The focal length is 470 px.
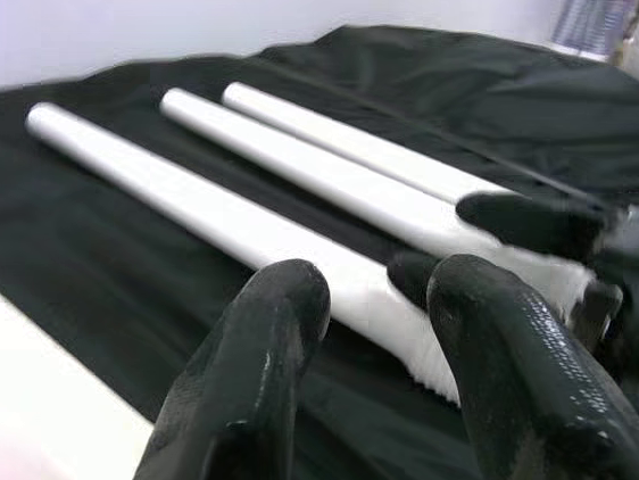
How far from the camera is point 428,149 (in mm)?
469

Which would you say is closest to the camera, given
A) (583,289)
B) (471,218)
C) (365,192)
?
(583,289)

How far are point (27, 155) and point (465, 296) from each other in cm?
39.8

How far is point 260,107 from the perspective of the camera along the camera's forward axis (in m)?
0.45

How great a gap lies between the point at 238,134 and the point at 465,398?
35.2 cm

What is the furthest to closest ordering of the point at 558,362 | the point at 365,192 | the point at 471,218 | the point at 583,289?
the point at 365,192, the point at 471,218, the point at 583,289, the point at 558,362

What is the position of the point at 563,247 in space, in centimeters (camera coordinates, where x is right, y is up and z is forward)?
(11.8, -0.4, 21.7)

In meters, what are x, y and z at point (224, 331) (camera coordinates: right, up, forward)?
(-0.014, -0.013, 0.068)

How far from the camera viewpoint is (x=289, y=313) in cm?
7.3

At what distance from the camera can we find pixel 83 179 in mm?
347

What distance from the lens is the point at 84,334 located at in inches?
9.22

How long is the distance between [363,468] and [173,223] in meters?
0.20

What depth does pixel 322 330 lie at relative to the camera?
3.54 inches

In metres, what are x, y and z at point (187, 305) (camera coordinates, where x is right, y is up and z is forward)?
(-0.073, -0.036, 0.257)

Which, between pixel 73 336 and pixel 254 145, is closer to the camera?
pixel 73 336

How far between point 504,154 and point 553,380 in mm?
473

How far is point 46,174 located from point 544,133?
49.4cm

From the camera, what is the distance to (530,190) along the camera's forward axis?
0.43 metres

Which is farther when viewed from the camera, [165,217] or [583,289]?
[165,217]

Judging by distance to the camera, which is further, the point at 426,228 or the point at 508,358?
the point at 426,228

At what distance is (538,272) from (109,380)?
21.0 centimetres

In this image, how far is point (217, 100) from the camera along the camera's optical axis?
496 millimetres

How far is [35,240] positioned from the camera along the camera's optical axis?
0.29 m
